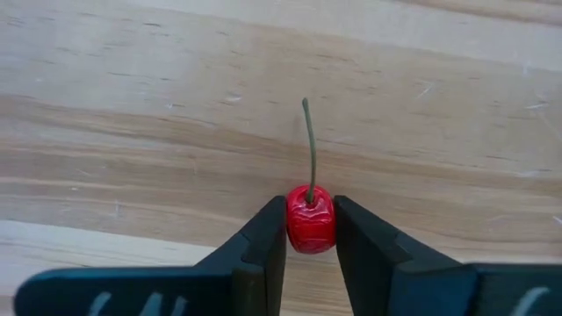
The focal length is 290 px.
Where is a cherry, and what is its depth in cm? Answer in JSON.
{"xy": [309, 220], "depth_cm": 9.8}
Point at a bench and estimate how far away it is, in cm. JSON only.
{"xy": [133, 105], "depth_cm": 10.1}
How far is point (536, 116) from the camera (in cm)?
9.9
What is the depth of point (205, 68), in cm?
9.6
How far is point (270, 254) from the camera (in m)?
0.063
